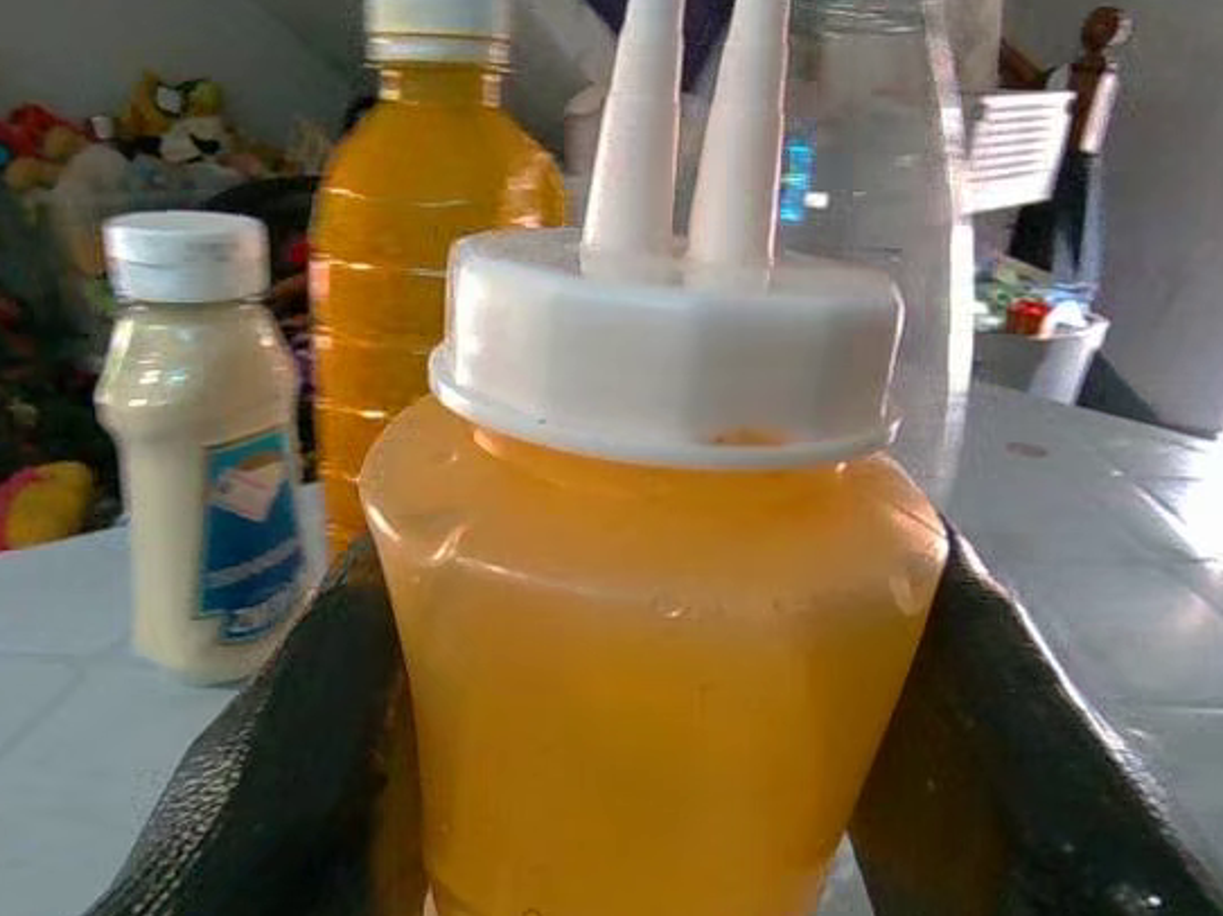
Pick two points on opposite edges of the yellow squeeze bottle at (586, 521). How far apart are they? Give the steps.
Actual span ~ 4.2 cm
Edge pixels: (376, 538), (921, 496)
Span in pixels = sqrt((921 - 376)**2 + (538 - 496)**2) = 547 px
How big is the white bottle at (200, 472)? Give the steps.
Actual span ~ 13.6 cm
Edge pixels: (187, 213), (211, 682)
Span in pixels = sqrt((211 - 187)**2 + (682 - 213)**2) = 470 px
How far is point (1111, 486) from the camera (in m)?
0.486
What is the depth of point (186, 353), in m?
0.235
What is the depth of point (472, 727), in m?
0.065
